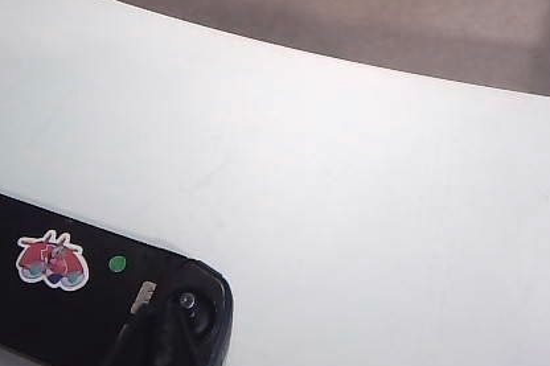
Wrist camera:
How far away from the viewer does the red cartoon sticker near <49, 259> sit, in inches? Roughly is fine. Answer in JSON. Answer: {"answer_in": 14}
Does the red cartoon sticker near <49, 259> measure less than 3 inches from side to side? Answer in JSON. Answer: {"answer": true}
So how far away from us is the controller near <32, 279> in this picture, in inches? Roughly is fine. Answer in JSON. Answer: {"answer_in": 14}
